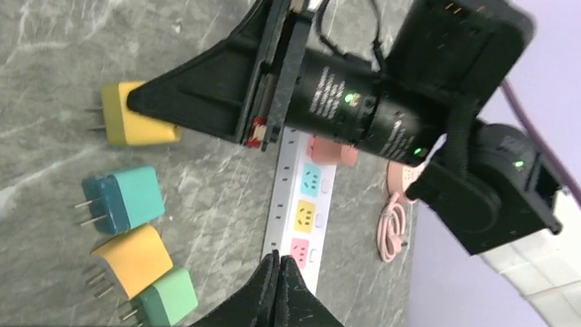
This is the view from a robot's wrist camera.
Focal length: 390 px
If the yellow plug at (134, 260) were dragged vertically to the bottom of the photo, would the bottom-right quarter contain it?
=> No.
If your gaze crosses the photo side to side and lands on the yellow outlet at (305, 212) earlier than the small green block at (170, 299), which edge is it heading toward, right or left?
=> Left.
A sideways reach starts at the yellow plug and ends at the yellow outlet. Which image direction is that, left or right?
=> Right.
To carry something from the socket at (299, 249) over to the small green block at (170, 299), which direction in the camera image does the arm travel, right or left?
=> Left.
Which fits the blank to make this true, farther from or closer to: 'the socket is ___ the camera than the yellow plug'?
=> Farther from.
